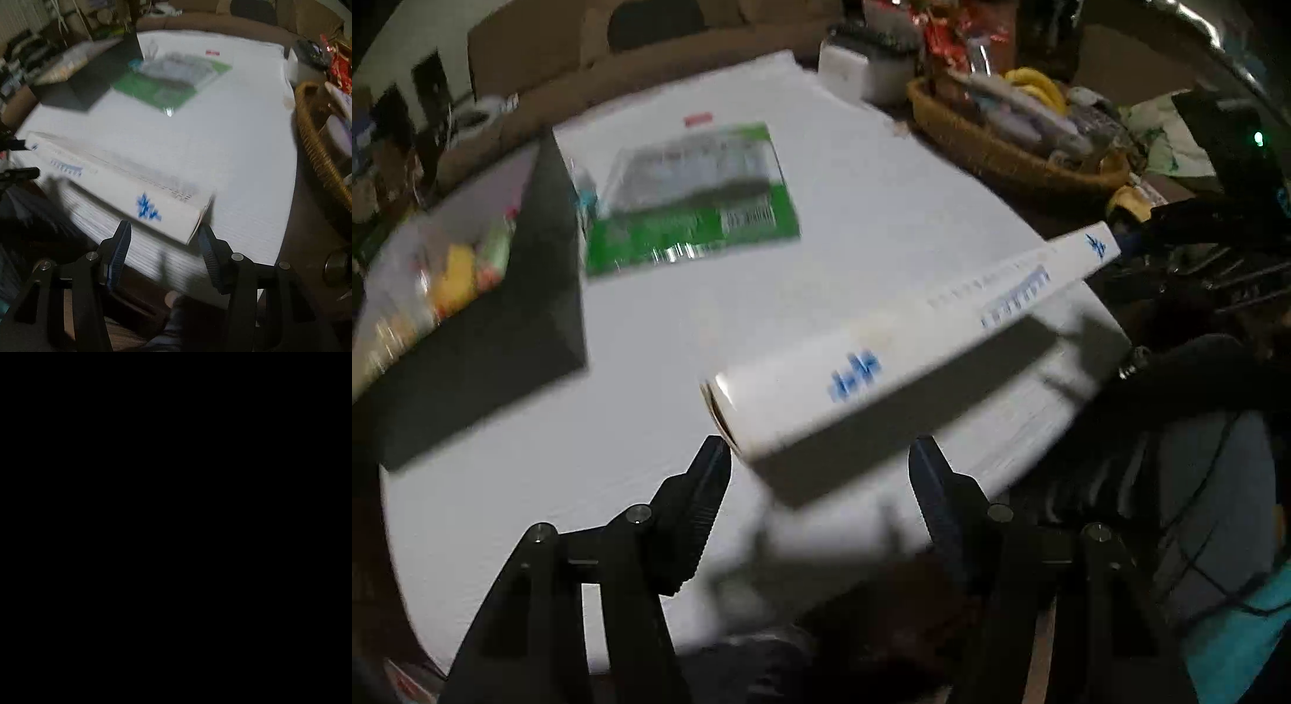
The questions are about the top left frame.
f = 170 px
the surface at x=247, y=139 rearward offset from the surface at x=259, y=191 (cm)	4
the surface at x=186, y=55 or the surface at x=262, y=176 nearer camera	surface at x=262, y=176
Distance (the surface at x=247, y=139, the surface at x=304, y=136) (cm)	11
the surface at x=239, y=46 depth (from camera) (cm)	46
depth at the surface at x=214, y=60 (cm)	41
